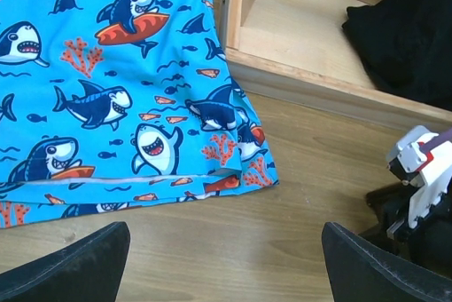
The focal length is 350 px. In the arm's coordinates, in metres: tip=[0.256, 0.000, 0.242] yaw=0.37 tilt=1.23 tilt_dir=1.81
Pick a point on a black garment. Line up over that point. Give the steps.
Black garment: pixel (438, 44)
Going straight down, the gripper lands at: (157, 275)
Offset right in the image ≈ 0.321 m
Offset up in the image ≈ 0.285 m
Image right, in the arm's axes = (cos(yaw), sin(yaw)) = (cos(0.37), sin(0.37)) = (0.932, 0.362)
Image up, in the arm's axes = (-sin(yaw), cos(yaw)) = (-0.362, 0.932)
Move = offset right · image right + offset up · image up = 0.321 · (0.932, 0.362) + 0.285 · (-0.362, 0.932) = (0.196, 0.382) m
New position = tip + move = (0.256, 0.000) + (0.196, 0.382) = (0.452, 0.382) m
Distance to move = √(0.196² + 0.382²) = 0.429 m
Lined up before moving (within 0.02 m)? 0.429 ≥ 0.02, so no
